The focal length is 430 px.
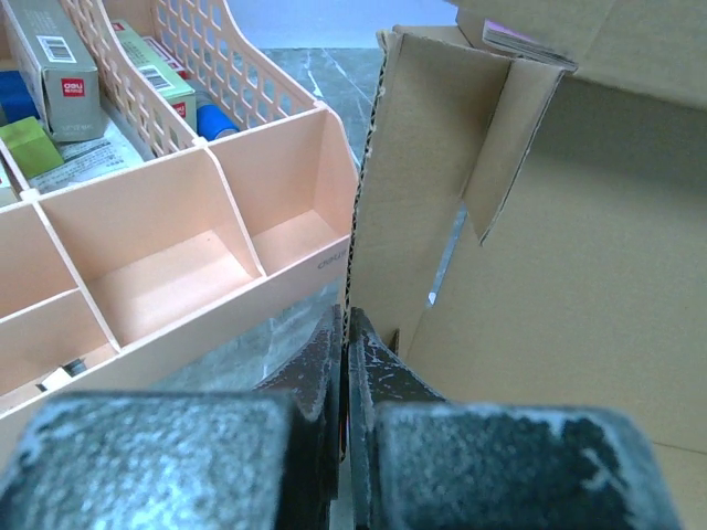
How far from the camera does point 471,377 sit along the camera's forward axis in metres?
0.235

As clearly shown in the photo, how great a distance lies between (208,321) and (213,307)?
0.036 ft

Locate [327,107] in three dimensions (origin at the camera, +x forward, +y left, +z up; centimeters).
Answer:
(26.4, 1.5, 9.8)

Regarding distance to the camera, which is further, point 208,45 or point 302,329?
point 208,45

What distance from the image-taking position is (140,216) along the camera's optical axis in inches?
8.92

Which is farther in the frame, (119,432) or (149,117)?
(149,117)

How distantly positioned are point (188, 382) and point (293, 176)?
5.63 inches

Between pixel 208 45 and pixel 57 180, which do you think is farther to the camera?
pixel 208 45

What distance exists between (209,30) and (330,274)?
21.3cm

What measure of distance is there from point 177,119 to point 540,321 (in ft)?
0.728

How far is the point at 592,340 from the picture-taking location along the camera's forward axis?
8.88 inches

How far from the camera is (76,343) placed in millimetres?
213

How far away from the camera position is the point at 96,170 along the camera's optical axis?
0.295 meters

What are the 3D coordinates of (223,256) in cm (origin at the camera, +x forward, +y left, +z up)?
(25.9, 7.7, 0.7)

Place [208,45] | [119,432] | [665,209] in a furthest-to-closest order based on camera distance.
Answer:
[208,45]
[665,209]
[119,432]

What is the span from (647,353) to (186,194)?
0.854 feet

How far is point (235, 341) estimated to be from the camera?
0.837ft

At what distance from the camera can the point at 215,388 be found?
0.243 metres

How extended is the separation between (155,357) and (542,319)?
199mm

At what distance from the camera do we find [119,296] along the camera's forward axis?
0.232 meters

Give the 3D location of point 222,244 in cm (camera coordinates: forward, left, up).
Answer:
(26.4, 7.9, 1.4)

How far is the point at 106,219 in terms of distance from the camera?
21.4 cm

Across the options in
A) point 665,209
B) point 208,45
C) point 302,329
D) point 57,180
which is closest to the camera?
point 665,209
